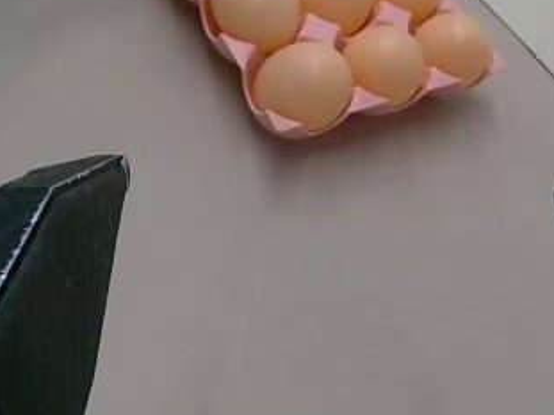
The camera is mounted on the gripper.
In the comparison between pixel (72, 307) and pixel (387, 333), the closer to the camera is pixel (72, 307).
Of the pair the carton seen at (273, 123) and pixel (497, 11), the one farther out is pixel (497, 11).
The distance from the camera to pixel (412, 212) is 0.298 m.
